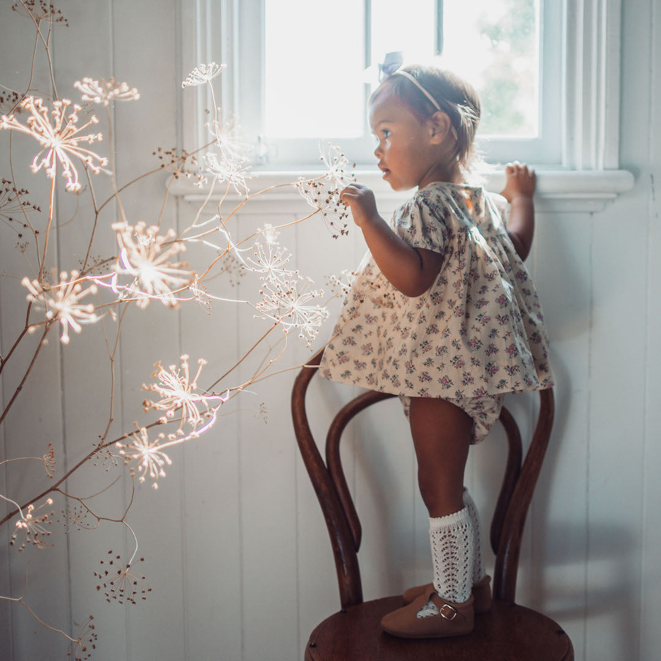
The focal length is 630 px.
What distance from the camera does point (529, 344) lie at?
1000 mm

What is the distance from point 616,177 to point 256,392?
2.52ft

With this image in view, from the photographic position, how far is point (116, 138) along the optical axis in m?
1.16

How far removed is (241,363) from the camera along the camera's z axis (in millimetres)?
1186

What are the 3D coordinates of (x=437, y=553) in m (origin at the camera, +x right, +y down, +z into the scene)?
(0.16, 0.34, 0.96)

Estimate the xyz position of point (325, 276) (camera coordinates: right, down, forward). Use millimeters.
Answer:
(-10, -100, 1177)

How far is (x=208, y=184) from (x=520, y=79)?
668 millimetres

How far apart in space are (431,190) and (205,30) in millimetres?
526

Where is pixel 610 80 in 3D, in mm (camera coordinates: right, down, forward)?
(512, -457, 1150)

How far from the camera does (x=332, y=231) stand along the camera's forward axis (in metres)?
1.17

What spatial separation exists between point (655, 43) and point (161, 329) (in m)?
1.06

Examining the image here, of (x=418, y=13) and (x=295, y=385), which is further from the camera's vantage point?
(x=418, y=13)

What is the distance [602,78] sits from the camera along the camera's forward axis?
1.15 metres

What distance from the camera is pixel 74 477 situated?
1.20 metres

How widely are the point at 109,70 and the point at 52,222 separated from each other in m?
0.30

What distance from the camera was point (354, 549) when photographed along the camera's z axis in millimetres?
1055

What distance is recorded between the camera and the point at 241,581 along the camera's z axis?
1.23 meters

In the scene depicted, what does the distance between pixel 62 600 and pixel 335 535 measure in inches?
23.2

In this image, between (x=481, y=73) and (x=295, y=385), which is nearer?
(x=295, y=385)

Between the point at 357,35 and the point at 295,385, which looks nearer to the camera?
the point at 295,385

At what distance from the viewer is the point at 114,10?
1.14m
